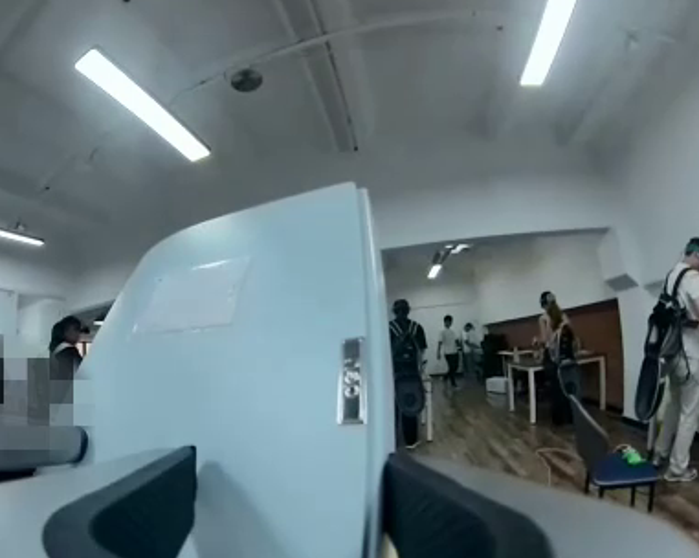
[INFO] depth margin pixel 70,283 over pixel 99,112: 164 cm
[INFO] measured depth of pixel 507,415: 373 cm
[INFO] camera range to pixel 415,193: 307 cm
